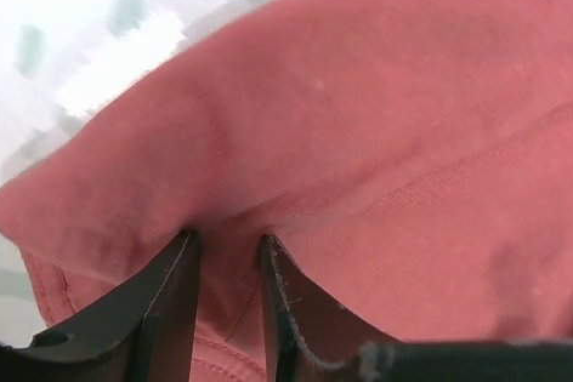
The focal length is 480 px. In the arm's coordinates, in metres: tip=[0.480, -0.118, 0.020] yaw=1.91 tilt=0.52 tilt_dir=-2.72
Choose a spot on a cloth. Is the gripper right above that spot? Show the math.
Cloth: at (420, 117)
Spot straight below the gripper: (228, 240)
Gap right in the picture ≈ 0.054 m
Gap up in the picture ≈ 0.040 m
Picture right, in the arm's axes = (cos(yaw), sin(yaw)) = (cos(1.91), sin(1.91)) = (-0.333, 0.943)
Picture up, in the arm's axes = (-sin(yaw), cos(yaw)) = (-0.943, -0.333)
Move = gap right · picture right + gap up · picture up = 0.054 · (-0.333, 0.943) + 0.040 · (-0.943, -0.333) = (-0.056, 0.038) m
Target = tip + move = (0.480, -0.118) + (-0.056, 0.038) = (0.424, -0.080) m
Distance to move = √((-0.056)² + 0.038²) = 0.068 m
Lined up (within 0.02 m)? 0.068 ≥ 0.02, so no
